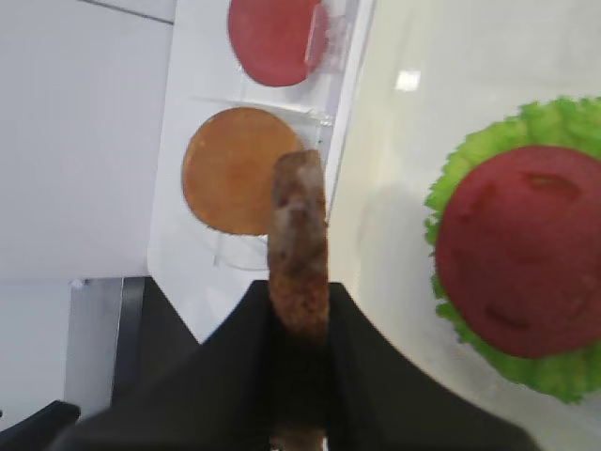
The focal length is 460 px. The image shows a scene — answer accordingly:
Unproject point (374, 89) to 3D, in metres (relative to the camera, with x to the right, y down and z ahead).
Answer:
(0.044, -0.076, 0.286)

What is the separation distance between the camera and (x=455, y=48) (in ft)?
0.82

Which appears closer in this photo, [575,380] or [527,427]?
[575,380]

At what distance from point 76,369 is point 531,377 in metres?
1.31

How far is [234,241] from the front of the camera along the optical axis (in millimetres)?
491

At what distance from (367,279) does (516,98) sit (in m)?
0.14

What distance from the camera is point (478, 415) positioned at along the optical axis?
6.3 centimetres

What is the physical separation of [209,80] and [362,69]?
0.34 metres

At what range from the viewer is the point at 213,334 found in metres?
0.09

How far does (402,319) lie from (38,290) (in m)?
1.38

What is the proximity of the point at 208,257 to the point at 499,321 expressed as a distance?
407 millimetres

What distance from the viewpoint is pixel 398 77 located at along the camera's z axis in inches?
11.27

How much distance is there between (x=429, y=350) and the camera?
25.6 centimetres

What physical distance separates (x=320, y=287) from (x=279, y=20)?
277 mm

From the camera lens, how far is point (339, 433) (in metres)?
0.09

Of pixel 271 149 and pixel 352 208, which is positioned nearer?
pixel 352 208

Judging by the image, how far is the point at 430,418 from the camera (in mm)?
61

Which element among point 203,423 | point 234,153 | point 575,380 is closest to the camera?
point 203,423

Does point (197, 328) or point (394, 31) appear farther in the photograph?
point (197, 328)

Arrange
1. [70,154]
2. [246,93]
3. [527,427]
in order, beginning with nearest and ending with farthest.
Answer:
1. [527,427]
2. [246,93]
3. [70,154]

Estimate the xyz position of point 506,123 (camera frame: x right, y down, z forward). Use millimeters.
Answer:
(87, -38, 198)

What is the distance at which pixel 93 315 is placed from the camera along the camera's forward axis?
104.4 cm

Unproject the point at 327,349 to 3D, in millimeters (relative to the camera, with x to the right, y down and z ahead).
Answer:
(5, 30, 100)
